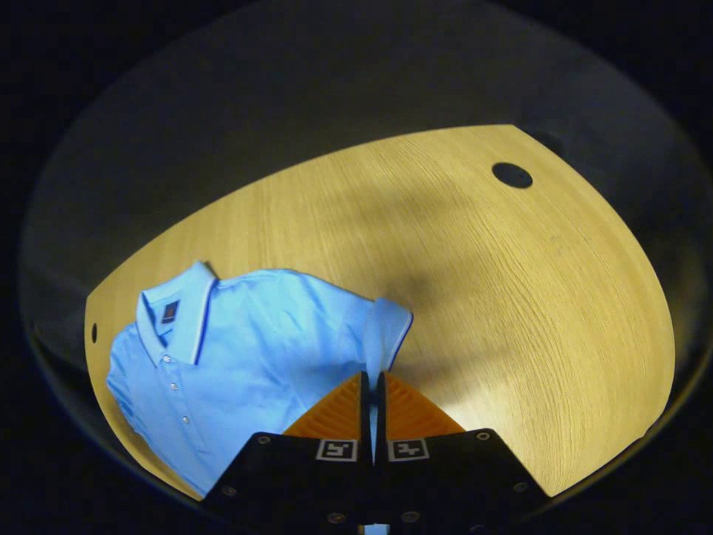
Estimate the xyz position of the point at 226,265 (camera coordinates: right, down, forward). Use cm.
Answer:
(-14.5, -0.3, 23.8)

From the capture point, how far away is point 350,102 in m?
0.225

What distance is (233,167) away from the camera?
0.880 ft

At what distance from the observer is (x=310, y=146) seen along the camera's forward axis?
0.281m

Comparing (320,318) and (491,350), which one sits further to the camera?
(320,318)

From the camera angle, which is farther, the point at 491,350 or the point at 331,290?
the point at 331,290

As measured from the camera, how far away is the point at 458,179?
0.230 meters

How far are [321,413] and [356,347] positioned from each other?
8.1 cm

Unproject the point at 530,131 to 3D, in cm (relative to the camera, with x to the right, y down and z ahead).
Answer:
(31.2, -28.7, 27.8)

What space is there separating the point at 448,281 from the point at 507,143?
0.269m

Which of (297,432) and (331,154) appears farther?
(331,154)

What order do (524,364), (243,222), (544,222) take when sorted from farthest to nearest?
(243,222) > (544,222) > (524,364)

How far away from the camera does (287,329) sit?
7.37 inches

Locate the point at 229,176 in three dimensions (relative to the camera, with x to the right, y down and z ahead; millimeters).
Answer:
(-180, -145, 279)

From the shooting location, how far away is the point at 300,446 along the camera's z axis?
0.059m

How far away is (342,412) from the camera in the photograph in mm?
94

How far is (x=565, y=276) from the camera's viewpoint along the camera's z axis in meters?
0.154

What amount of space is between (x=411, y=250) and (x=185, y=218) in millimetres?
349

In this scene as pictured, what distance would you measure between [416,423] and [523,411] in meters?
0.115

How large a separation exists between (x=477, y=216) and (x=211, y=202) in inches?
14.08

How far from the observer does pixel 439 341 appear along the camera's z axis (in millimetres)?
159

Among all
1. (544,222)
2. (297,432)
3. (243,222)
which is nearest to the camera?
(297,432)

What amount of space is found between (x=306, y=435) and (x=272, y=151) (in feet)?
1.091
